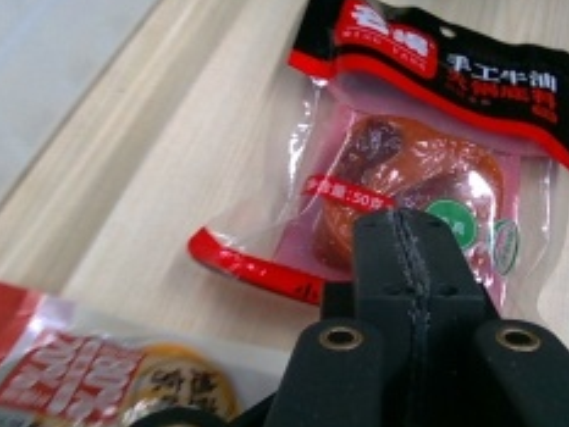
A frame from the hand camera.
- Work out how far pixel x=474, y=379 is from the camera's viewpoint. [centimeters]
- 6.5 cm, roughly.
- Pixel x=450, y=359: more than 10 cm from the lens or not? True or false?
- false
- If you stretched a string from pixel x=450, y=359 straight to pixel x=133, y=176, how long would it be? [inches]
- My estimate is 5.4 in.
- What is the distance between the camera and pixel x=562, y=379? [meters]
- Looks like 0.055 m.
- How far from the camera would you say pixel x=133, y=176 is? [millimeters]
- It's 182 mm away.
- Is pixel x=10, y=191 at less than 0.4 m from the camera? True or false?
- true
